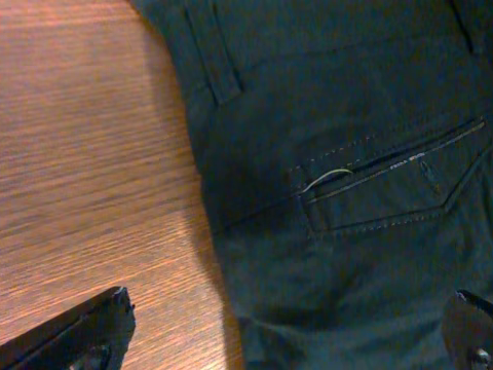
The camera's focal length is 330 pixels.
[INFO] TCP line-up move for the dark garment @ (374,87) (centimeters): 4.5 to the right / 4.4 up
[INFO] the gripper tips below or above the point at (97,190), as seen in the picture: below
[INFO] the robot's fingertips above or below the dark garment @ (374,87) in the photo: below
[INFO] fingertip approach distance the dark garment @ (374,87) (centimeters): 10.8
